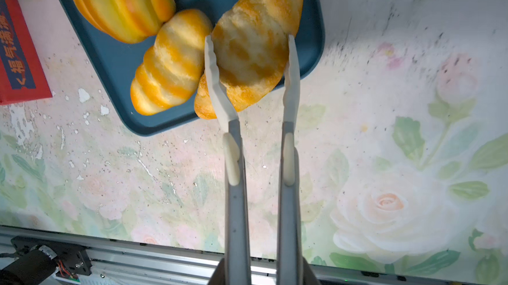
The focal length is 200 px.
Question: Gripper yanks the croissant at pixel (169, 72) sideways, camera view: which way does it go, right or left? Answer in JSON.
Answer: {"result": "right"}

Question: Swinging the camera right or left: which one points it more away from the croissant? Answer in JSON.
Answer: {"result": "right"}

